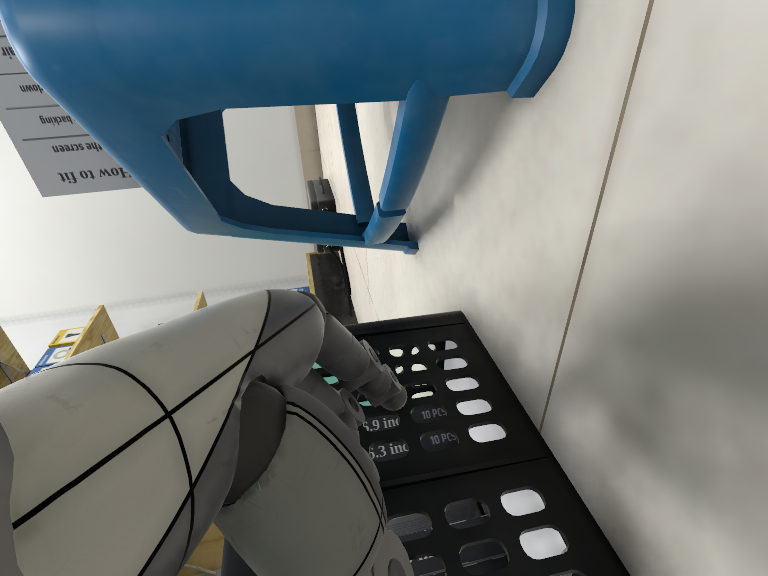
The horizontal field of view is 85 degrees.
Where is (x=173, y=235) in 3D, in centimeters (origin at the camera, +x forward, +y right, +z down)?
(193.4, -97.8, -24.4)

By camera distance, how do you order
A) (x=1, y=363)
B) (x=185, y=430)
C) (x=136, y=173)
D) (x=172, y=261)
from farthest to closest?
(x=172, y=261) → (x=1, y=363) → (x=136, y=173) → (x=185, y=430)

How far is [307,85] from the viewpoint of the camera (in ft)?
0.60

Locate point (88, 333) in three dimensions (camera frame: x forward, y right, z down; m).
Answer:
(1.447, -1.027, 0.158)

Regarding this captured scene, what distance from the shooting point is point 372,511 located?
0.09 m

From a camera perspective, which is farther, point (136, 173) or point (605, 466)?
point (136, 173)

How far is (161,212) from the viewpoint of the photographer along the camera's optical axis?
186.8 cm

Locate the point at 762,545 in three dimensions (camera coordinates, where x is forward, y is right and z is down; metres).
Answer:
(0.114, 0.104, 0.070)

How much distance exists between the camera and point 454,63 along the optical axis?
0.564 ft

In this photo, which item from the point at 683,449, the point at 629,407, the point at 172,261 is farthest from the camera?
the point at 172,261

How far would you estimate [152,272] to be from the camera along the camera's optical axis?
200.7 cm

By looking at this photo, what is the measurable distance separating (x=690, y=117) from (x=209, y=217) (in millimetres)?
318

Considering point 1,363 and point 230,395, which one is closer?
point 230,395

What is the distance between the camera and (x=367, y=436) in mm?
227

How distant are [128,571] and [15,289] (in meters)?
2.49

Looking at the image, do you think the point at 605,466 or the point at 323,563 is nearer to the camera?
the point at 323,563

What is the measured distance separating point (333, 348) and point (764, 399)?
12.5 cm

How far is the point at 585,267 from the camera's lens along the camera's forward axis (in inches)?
6.71

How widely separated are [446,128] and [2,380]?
1.92m

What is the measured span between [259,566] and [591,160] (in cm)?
16.4

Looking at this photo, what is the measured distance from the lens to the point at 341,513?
0.08 metres

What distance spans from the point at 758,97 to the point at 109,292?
7.819ft

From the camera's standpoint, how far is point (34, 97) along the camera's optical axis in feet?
0.95
